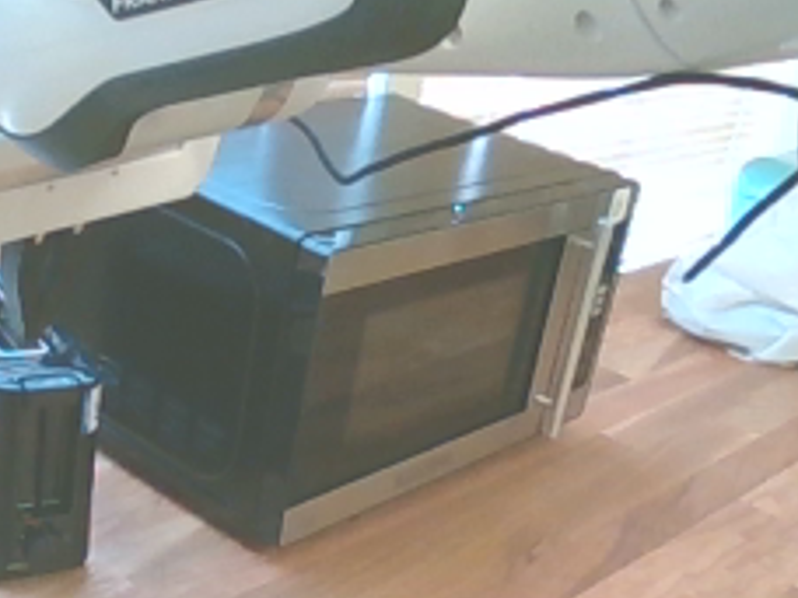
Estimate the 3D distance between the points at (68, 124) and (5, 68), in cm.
3.5
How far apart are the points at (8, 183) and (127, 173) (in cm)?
8.1
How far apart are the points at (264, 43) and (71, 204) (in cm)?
31.2
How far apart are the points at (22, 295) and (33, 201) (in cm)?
8.6
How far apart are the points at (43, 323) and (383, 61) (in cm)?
42.2
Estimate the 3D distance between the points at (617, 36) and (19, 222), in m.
0.404
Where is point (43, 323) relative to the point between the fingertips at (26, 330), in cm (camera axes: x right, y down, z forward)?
1.3, -0.4, -1.1
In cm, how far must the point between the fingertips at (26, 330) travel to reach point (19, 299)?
3.6
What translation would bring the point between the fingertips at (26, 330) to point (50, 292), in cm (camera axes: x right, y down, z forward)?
2.0, -2.2, -2.8
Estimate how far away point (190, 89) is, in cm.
53.1
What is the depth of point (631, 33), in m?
0.459
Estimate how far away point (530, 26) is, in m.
0.469
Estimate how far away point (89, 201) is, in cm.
79.8
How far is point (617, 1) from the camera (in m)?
0.451
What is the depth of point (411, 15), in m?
0.467
